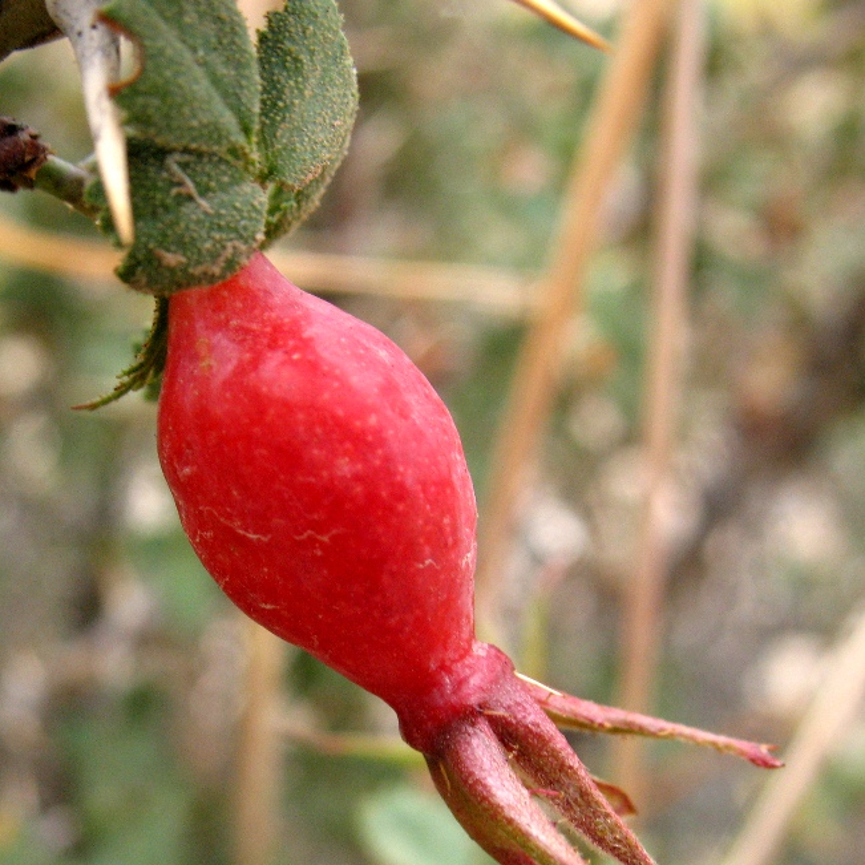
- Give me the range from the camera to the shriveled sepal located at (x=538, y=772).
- It's roughly 6.0 cm from the lens.
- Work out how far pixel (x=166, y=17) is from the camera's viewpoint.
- The camera is 5.2 cm from pixel (x=166, y=17).
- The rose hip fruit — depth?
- The rose hip fruit sits about 5.8 cm away.
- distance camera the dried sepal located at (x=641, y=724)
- Somewhere near 6.0 cm.
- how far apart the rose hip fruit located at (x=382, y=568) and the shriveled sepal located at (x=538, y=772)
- 1.0 cm
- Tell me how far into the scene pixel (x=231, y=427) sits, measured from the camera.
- I'd say 5.7 cm.
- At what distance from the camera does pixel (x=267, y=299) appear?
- Looks like 5.9 cm.
